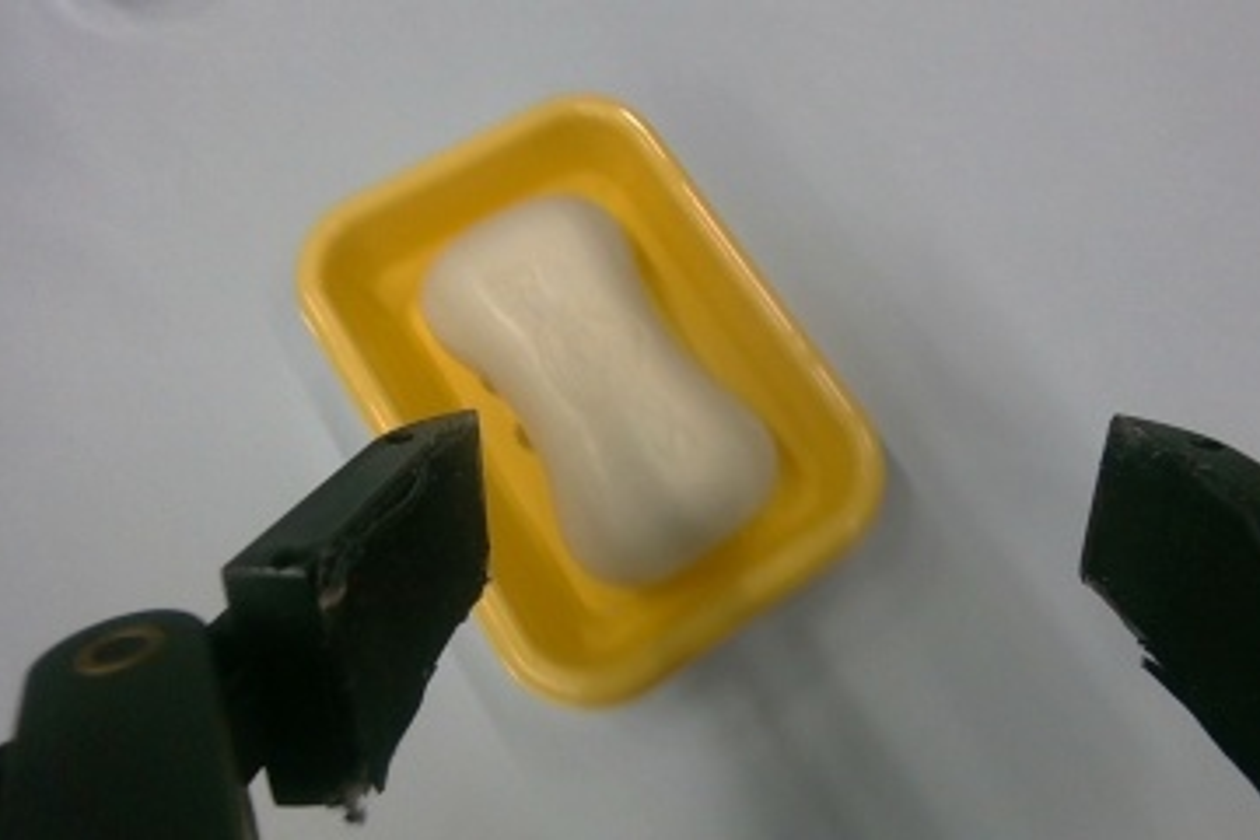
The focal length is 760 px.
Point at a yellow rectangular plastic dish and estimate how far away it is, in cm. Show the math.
Pixel: (593, 638)
Endpoints: (459, 149), (734, 629)
Apparent size = sqrt((734 - 459)^2 + (629 - 149)^2) = 553 px
Real size: about 12.8 cm
Distance from the camera = focal length * real size / apparent size = 760 * 12.8 / 553 = 17.6 cm
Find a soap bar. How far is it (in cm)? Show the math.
Pixel: (656, 449)
Endpoints: (477, 228), (710, 548)
Apparent size = sqrt((710 - 477)^2 + (548 - 228)^2) = 396 px
Real size: about 8.8 cm
Distance from the camera = focal length * real size / apparent size = 760 * 8.8 / 396 = 16.9 cm
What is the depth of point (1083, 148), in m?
0.240
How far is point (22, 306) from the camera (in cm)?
20.0
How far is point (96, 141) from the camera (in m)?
0.215
